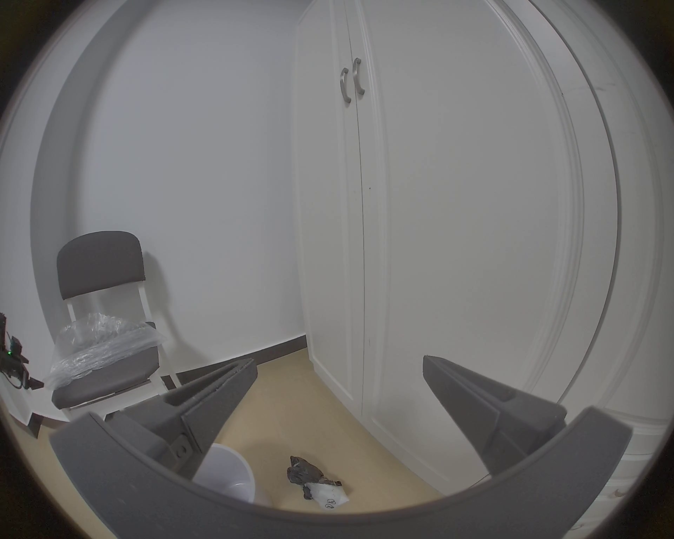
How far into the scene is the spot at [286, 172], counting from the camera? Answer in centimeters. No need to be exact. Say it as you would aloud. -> Eighty-two centimetres.
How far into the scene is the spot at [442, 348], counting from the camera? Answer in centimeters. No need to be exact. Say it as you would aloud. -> Twenty-six centimetres.
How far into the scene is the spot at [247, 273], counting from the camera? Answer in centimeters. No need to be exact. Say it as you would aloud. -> Eighty-one centimetres.
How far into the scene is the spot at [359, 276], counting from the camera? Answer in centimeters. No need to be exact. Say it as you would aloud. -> Forty-one centimetres.
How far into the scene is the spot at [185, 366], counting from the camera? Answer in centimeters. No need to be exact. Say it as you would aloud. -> Sixty-eight centimetres.
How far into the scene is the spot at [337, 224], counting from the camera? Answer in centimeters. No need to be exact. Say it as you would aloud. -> Forty-five centimetres.
